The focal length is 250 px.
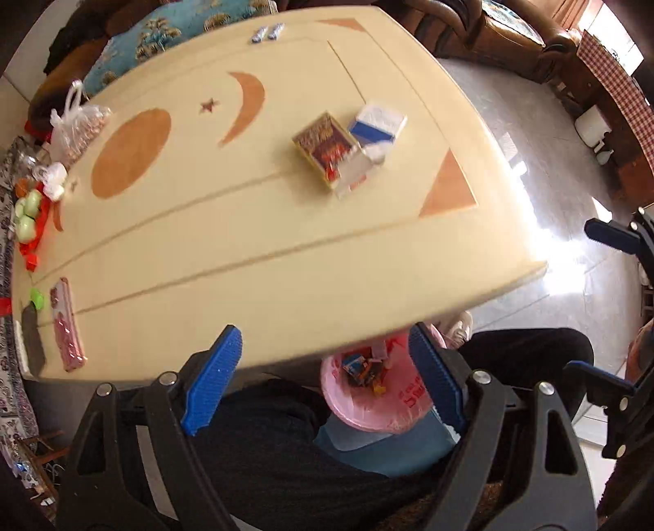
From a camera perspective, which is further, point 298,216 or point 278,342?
point 298,216

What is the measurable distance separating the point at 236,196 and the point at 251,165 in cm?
4.8

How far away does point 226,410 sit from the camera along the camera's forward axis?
327mm

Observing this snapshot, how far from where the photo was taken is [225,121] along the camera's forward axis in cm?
32.2

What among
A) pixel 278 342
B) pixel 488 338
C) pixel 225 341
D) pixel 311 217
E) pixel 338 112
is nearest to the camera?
pixel 225 341

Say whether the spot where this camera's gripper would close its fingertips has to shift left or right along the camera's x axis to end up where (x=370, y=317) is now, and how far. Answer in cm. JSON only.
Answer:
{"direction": "right", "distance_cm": 4.8}

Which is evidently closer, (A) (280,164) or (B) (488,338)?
(A) (280,164)

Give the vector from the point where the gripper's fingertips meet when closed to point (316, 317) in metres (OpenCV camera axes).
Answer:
(-0.012, 0.025, 0.140)

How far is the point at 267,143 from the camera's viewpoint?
0.31 m

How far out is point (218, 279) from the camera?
0.28 meters

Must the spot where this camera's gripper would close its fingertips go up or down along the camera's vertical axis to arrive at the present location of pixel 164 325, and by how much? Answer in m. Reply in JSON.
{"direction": "down", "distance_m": 0.045}

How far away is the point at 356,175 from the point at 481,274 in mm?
202

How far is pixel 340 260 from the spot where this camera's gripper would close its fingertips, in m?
0.16

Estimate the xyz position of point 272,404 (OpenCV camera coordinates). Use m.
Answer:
(-0.096, 0.250, 0.385)

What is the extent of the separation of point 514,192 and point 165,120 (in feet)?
1.98

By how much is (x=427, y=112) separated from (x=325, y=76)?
0.18 meters

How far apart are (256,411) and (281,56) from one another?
64.2 cm

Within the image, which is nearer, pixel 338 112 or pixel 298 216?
pixel 298 216

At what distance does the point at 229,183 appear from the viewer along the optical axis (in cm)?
30.1

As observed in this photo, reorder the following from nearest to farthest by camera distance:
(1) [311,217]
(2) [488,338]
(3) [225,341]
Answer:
(3) [225,341], (1) [311,217], (2) [488,338]

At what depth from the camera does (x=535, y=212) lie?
2.642 feet

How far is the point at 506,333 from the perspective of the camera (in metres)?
0.45

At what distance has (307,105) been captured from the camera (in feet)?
1.07

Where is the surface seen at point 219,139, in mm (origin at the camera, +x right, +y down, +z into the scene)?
(-159, -182, 315)

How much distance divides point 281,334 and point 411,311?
14.9cm

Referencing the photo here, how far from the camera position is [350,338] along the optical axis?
268 millimetres

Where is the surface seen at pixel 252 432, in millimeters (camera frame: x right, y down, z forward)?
(-104, 236, 280)
